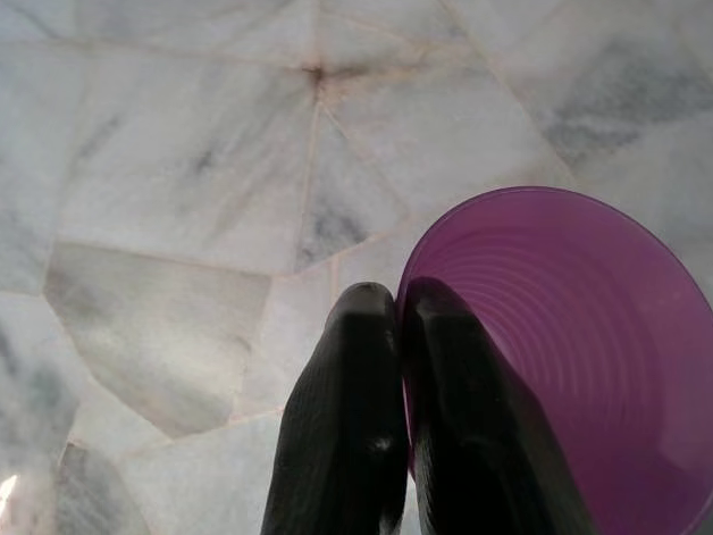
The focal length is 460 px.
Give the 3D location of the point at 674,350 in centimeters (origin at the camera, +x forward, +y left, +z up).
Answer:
(10.6, -7.3, -1.9)

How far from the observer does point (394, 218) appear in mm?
708

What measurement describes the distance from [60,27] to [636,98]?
100.3cm

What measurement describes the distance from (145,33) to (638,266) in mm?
923

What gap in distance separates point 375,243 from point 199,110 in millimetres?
372

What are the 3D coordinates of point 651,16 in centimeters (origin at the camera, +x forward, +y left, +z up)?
(79.6, -51.1, 43.6)

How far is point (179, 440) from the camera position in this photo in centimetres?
69.8

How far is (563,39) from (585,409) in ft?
2.759

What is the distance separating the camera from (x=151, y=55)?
0.802 m

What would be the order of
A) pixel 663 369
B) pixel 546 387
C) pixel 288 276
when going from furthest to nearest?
pixel 288 276, pixel 546 387, pixel 663 369

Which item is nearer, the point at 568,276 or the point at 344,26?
the point at 568,276

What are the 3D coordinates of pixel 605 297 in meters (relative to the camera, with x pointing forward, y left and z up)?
(0.115, -0.062, -0.007)

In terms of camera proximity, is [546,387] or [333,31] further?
[333,31]

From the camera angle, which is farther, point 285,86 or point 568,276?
point 285,86

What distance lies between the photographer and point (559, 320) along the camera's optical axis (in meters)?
0.129

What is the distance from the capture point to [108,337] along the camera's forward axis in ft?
2.372

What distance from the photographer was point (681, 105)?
777 mm

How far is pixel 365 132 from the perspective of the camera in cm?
72.9

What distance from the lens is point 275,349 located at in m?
0.702

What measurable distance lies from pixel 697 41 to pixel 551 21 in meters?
0.256

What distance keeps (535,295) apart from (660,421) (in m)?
0.042

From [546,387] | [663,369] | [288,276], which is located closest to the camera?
[663,369]

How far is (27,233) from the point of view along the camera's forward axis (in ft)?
2.505
